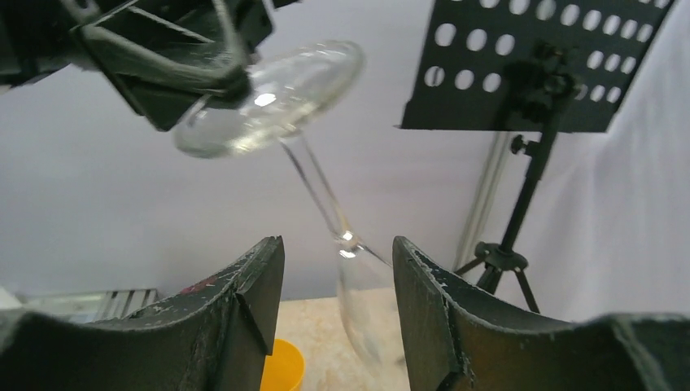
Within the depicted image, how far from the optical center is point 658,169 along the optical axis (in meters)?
0.514

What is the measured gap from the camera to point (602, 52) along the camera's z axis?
47.0 cm

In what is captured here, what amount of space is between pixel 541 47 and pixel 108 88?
62.3 cm

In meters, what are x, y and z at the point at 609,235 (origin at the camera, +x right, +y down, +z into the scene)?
(0.441, 0.063, 0.581)

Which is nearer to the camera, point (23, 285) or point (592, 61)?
point (592, 61)

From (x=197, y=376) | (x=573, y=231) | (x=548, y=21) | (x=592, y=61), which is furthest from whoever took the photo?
(x=573, y=231)

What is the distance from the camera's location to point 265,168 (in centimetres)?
67.9

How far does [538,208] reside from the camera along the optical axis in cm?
71.5

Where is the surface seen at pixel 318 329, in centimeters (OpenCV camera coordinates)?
(-5.3, 26.0, 69.5)

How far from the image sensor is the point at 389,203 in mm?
794

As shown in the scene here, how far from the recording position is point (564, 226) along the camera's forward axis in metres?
0.659

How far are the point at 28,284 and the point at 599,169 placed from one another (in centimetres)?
104.7

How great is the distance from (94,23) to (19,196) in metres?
0.610

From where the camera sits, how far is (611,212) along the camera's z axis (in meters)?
0.577

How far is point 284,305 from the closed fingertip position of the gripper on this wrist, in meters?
0.644

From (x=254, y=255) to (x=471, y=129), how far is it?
397 millimetres

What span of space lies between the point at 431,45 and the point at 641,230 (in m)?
0.458

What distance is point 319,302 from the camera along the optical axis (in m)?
0.768

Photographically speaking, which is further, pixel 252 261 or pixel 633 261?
pixel 633 261

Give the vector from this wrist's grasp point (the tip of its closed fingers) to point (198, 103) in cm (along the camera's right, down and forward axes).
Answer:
(-6.0, -6.2, 0.4)

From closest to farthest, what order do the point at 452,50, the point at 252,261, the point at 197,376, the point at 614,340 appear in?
the point at 614,340
the point at 197,376
the point at 252,261
the point at 452,50

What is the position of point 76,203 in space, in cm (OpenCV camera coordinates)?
(-47.0, 0.9, 61.0)

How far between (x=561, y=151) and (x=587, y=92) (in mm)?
188

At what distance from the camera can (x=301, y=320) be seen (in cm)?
71.0

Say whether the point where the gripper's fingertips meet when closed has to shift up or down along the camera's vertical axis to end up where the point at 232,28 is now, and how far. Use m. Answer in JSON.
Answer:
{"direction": "up", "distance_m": 0.093}

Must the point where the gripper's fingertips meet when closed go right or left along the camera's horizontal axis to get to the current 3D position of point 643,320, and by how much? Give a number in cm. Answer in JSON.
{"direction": "right", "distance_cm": 3.3}

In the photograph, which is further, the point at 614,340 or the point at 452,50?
the point at 452,50
